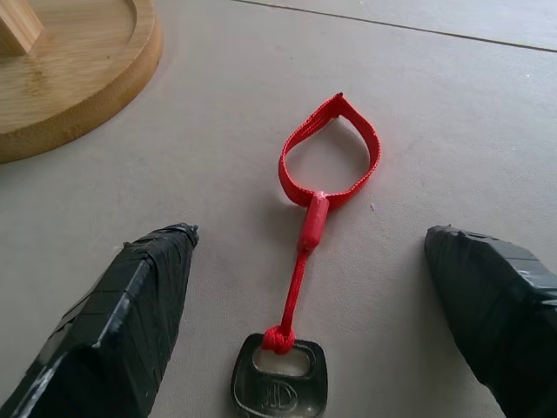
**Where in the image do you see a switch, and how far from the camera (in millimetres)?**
No switch in view.

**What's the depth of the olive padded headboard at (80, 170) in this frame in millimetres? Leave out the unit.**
No olive padded headboard in this image.

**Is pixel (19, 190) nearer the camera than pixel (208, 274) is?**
No.

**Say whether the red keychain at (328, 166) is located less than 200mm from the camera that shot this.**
Yes.

